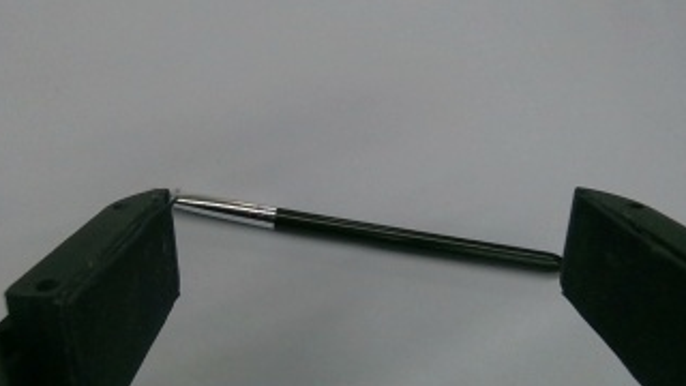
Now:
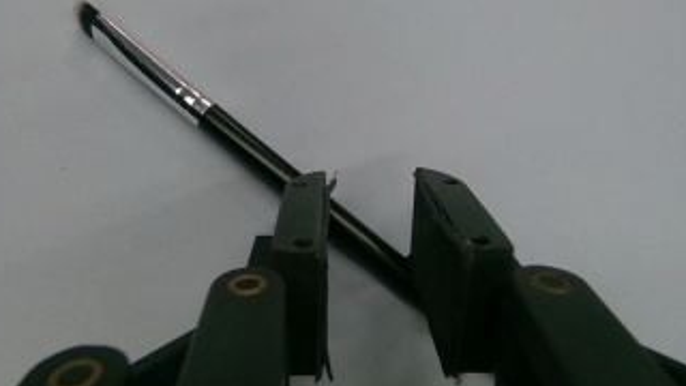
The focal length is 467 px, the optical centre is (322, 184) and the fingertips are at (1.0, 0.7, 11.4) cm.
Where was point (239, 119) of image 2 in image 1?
[303, 210]
